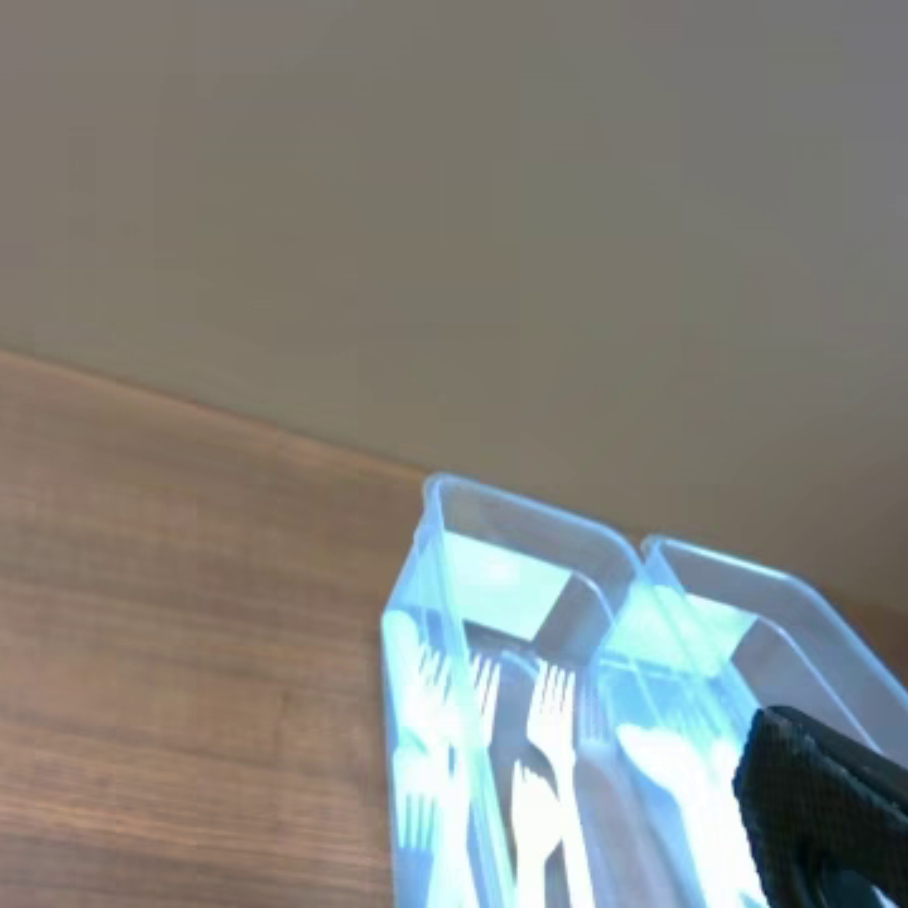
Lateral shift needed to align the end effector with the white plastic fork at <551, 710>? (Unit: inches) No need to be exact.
The left-right offset of the white plastic fork at <551, 710> with respect to the end effector is 4 inches to the right.

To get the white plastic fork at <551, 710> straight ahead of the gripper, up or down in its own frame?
For pointing at the white plastic fork at <551, 710>, the required vertical shift in the end effector's frame is down.

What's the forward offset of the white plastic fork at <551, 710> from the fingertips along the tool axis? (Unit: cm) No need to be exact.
The along-axis distance from the fingertips to the white plastic fork at <551, 710> works out to 29 centimetres.

